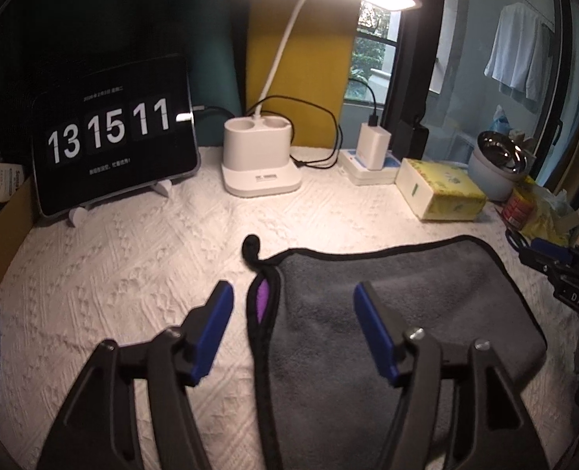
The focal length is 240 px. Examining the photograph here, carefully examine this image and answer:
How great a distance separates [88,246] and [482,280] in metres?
0.44

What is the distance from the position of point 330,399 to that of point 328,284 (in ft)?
0.30

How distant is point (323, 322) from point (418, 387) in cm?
11.6

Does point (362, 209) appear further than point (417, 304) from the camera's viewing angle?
Yes

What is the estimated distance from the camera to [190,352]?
0.07 meters

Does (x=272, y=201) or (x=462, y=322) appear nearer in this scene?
(x=462, y=322)

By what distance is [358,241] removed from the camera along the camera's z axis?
25.2 centimetres

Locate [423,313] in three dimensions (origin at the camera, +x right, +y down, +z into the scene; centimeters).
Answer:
(11.1, 6.6, 17.0)

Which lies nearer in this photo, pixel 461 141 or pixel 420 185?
pixel 420 185

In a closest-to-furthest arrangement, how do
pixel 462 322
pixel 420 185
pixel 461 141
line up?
pixel 462 322 < pixel 420 185 < pixel 461 141

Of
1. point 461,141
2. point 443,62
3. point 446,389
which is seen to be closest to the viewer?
point 446,389

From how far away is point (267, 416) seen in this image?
0.12 metres

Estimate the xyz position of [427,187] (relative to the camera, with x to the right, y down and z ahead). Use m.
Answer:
(0.174, -0.059, 0.265)

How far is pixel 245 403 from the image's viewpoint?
130 mm

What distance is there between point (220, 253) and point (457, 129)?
8.284 feet

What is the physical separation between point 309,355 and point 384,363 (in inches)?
3.43

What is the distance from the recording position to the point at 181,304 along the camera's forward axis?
0.18m

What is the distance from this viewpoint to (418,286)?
0.19m

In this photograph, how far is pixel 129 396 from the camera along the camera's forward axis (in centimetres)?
5.2

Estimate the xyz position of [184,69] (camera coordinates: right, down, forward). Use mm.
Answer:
(-144, -224, 248)

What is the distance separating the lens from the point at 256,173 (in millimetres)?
309

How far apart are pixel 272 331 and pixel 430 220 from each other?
10.16 inches

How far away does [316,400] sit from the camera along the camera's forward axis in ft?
0.41
